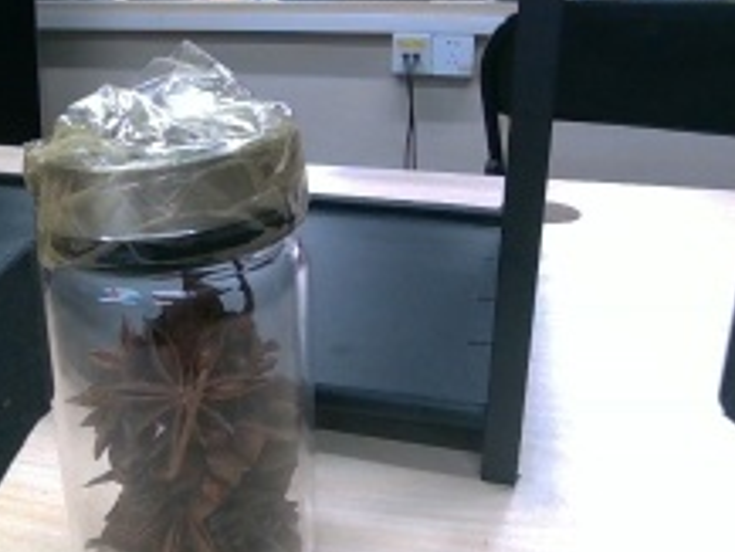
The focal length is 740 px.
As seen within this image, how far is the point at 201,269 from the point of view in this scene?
0.147 meters

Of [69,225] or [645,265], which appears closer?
[69,225]

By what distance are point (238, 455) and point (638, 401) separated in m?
0.181

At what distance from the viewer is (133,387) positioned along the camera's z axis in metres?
0.155

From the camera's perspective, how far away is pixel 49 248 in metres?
0.149

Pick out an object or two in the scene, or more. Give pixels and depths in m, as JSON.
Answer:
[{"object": "star anise jar", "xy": [184, 360], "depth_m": 0.155}]

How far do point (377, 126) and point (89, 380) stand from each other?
1631 millimetres

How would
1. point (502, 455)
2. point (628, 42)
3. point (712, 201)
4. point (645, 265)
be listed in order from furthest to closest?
point (628, 42) → point (712, 201) → point (645, 265) → point (502, 455)

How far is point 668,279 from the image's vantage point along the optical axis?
412mm

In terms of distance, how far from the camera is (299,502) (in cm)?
18.9

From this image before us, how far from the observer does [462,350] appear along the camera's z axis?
0.299 metres

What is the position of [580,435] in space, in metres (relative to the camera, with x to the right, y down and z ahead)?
(0.074, 0.056, 0.270)

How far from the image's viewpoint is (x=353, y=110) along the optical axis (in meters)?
1.738

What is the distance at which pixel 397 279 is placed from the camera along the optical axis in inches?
14.56

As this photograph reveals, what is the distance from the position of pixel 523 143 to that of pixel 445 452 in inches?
4.52

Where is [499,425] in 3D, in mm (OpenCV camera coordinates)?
(40, 45, 232)

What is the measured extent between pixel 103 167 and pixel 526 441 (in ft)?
0.603

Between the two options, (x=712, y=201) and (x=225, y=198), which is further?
(x=712, y=201)
